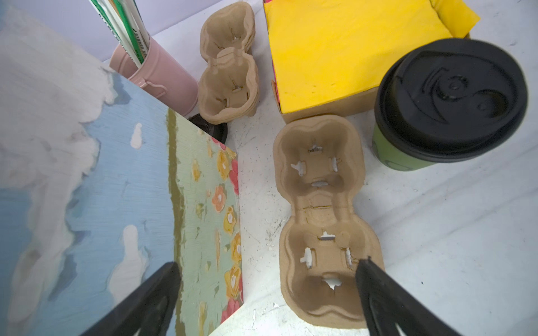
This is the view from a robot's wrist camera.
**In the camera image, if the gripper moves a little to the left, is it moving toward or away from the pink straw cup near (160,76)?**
toward

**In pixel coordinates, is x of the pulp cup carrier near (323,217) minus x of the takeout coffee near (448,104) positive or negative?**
negative

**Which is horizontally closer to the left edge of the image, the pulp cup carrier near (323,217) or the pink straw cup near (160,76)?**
the pink straw cup

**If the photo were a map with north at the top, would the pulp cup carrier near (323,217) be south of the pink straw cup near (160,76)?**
yes

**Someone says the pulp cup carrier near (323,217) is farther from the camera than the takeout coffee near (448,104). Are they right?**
yes

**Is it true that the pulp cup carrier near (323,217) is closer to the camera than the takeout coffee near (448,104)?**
no

